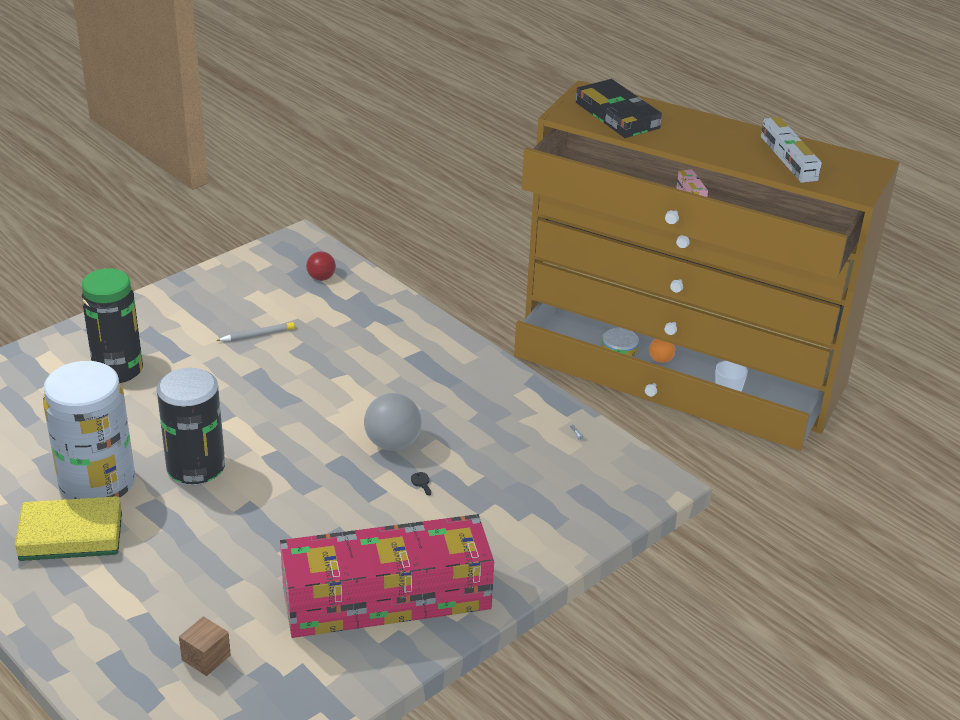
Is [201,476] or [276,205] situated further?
[276,205]

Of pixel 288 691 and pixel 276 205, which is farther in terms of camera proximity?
pixel 276 205

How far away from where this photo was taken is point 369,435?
66.41 inches

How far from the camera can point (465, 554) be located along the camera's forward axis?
148.1cm

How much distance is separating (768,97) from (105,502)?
3334mm

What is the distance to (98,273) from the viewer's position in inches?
68.63

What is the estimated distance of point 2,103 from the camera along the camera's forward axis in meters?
4.305

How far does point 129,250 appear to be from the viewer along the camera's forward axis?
12.158 ft

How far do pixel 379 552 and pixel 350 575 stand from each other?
43mm

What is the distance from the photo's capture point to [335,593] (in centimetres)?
145.2

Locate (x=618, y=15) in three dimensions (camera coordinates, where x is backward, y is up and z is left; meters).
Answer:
(-4.958, 1.161, -0.467)

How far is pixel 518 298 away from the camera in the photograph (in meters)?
3.596

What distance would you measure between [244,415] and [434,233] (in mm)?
2110

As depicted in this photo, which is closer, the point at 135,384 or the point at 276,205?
the point at 135,384

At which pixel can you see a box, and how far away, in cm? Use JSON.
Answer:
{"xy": [386, 575], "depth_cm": 145.4}

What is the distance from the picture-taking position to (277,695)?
1418mm

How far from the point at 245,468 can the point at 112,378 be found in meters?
0.196

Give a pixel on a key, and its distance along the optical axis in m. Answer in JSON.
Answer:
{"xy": [421, 481], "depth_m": 1.665}

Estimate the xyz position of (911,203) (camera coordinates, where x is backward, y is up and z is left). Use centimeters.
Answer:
(-402.8, 42.9, -118.2)
